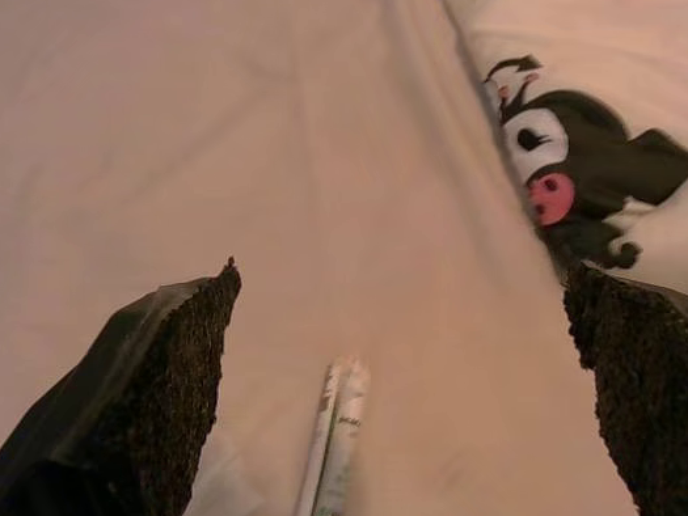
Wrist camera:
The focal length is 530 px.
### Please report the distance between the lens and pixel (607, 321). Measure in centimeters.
9.2 cm

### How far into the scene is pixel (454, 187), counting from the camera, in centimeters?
43.7 cm

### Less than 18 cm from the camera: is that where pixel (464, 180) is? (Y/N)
N

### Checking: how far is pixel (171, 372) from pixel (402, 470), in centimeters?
28.3 cm

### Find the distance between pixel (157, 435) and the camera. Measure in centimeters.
7.1 cm

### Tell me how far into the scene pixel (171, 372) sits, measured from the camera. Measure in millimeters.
75 mm

